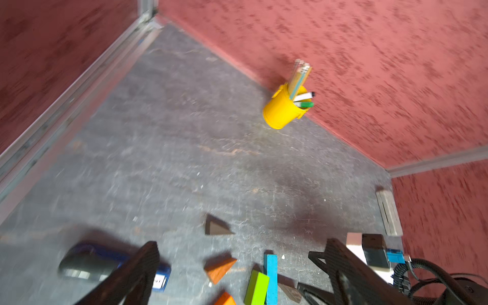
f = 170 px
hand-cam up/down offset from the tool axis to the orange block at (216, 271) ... down 25.0 cm
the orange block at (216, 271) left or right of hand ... left
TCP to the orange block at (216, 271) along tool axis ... 13.2 cm
